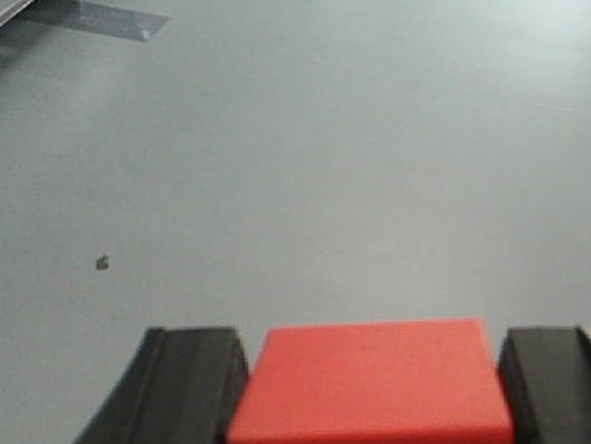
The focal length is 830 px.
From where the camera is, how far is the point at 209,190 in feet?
5.617

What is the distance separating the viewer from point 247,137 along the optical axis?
183.3 centimetres

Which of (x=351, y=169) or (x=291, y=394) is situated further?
(x=351, y=169)

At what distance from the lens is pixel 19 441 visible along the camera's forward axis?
1.325 metres

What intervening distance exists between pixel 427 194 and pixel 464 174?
10.3cm

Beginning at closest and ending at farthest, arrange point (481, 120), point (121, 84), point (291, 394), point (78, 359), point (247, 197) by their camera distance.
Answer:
point (291, 394), point (78, 359), point (247, 197), point (481, 120), point (121, 84)

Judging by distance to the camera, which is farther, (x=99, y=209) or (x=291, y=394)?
(x=99, y=209)

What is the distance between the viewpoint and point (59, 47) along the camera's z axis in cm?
215.0

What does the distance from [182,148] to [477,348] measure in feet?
5.668

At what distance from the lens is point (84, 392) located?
1.379 metres

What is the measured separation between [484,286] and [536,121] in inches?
20.53

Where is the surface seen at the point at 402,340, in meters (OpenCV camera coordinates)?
(0.016, 0.017, 0.123)

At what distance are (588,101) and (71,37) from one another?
131.0cm

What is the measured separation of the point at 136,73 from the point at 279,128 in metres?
0.429

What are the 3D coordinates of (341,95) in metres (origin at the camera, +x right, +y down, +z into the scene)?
(0.108, -0.298, 1.930)

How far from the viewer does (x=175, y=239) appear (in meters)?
1.614

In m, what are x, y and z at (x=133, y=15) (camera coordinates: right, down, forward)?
(-0.435, -0.557, 2.255)

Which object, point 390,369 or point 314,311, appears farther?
point 314,311

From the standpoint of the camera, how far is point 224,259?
1.565 m

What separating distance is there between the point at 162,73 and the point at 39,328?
78.8 centimetres

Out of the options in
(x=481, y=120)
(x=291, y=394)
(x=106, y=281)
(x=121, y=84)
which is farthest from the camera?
(x=121, y=84)

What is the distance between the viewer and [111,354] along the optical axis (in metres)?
1.429

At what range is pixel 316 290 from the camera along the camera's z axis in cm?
149.6
